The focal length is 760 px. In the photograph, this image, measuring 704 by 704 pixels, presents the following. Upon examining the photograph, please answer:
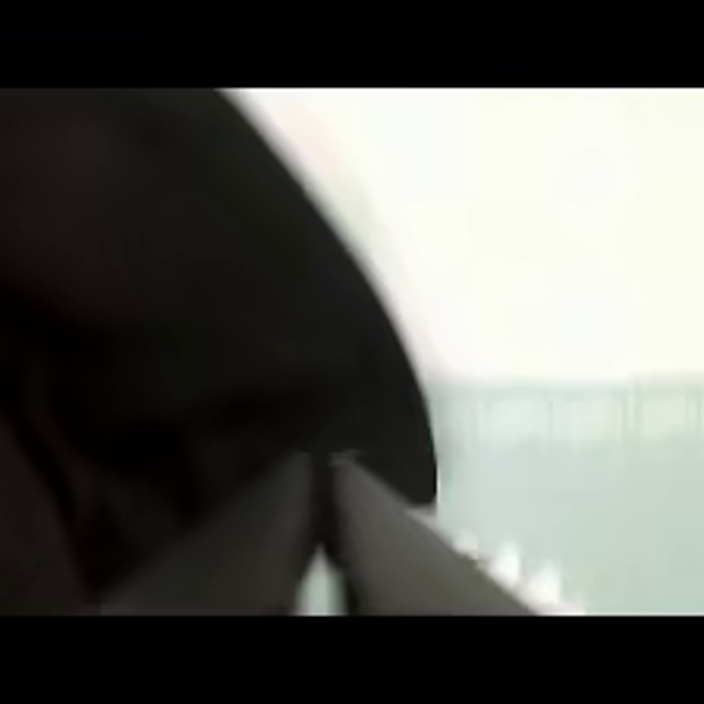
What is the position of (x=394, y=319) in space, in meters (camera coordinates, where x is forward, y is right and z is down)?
(0.338, 0.030, -0.020)

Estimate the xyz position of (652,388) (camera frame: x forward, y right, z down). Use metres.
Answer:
(0.346, 0.149, 0.011)

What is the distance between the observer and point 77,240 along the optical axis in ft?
1.043

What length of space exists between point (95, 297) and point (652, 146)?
255 millimetres

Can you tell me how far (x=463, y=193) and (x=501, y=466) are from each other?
0.408 ft

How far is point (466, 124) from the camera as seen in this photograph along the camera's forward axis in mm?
334

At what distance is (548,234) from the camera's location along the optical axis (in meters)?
0.341

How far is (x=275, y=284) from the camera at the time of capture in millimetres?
323

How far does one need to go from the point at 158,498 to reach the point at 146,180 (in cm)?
13.5

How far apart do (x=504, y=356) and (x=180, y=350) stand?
5.66 inches

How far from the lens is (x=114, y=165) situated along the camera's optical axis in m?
0.317

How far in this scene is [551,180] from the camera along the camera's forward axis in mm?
339

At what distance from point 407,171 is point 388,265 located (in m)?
0.042

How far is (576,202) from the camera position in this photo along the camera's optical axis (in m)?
0.341

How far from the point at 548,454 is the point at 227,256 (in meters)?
0.169

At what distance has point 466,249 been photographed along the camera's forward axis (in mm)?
338

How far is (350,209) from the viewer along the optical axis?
1.093 ft

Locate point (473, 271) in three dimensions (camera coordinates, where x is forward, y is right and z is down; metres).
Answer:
(0.339, 0.065, -0.042)
